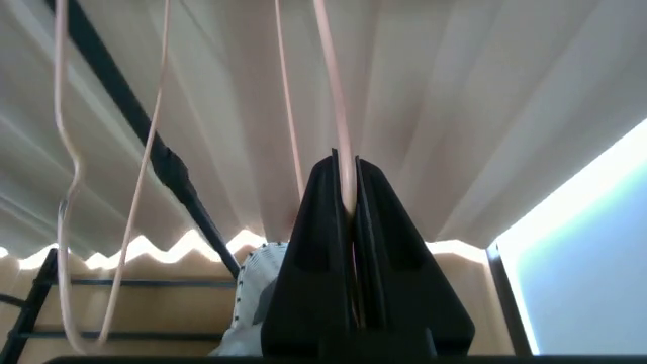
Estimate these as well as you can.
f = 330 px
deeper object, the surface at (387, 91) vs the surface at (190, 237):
The surface at (190, 237)
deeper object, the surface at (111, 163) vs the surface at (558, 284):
The surface at (558, 284)
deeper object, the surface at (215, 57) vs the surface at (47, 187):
The surface at (47, 187)
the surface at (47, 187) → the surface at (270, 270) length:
21 inches
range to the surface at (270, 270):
30 inches
